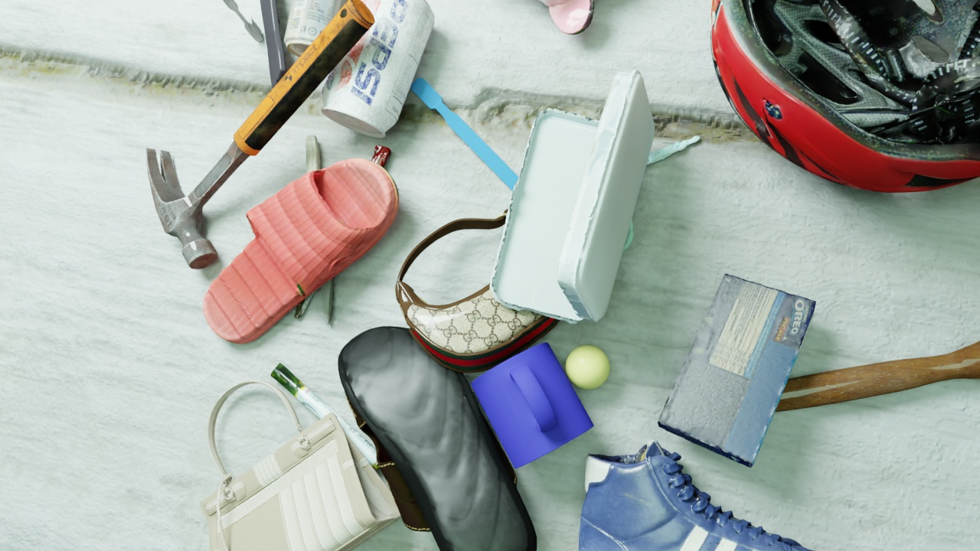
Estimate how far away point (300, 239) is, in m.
0.657
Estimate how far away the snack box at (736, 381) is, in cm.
59.9
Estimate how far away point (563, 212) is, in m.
0.558
